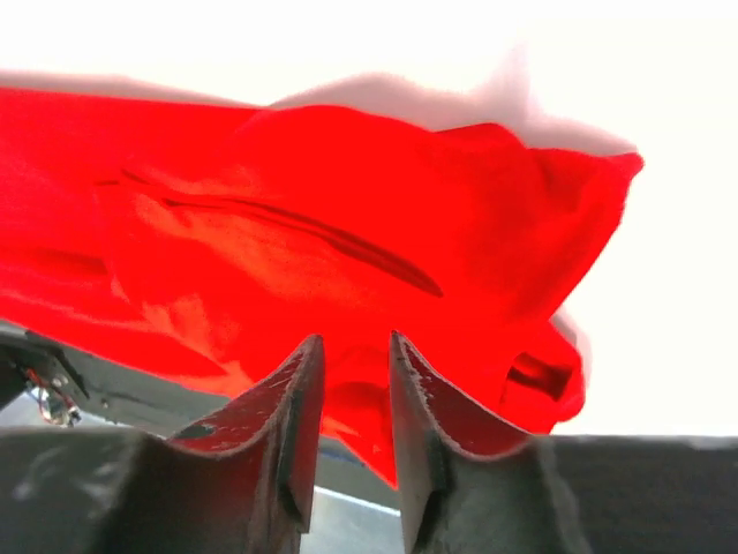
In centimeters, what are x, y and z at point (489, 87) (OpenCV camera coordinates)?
(4.2, -6.7, 15.5)

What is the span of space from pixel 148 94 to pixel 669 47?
0.208 meters

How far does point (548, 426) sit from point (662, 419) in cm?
5.2

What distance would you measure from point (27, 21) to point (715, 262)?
315 mm

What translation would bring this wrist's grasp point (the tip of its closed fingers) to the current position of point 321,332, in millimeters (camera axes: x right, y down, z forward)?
(-21, 7, 85)

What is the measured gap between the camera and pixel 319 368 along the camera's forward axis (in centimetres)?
12.3

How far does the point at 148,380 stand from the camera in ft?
1.294

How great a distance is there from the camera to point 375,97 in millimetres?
172

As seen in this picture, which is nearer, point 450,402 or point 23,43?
point 450,402

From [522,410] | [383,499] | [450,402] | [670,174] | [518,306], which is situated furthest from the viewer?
[383,499]

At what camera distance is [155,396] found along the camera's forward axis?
407 millimetres

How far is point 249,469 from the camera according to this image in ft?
0.156

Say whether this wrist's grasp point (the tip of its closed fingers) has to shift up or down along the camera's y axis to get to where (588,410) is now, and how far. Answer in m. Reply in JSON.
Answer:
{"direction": "down", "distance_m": 0.045}

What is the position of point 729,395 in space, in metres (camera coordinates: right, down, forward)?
(0.154, 0.049, 0.191)

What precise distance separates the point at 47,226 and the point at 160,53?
16.8cm

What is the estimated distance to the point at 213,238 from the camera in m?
0.224

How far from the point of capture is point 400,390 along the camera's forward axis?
0.352 ft

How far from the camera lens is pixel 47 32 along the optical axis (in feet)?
0.699

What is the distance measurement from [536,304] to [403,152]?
7.9 centimetres

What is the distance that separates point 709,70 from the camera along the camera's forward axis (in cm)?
13.1

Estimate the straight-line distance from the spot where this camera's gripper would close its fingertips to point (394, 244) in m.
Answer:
0.055

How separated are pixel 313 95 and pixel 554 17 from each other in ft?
0.299

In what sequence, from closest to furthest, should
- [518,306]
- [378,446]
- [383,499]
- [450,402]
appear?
[450,402] < [518,306] < [378,446] < [383,499]

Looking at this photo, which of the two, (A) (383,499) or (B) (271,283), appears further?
(A) (383,499)

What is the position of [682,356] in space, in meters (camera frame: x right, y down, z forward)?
(0.132, 0.032, 0.189)

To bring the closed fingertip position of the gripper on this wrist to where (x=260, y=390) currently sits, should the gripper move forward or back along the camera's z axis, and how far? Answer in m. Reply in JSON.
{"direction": "back", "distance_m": 0.054}

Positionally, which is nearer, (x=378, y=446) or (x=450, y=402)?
(x=450, y=402)
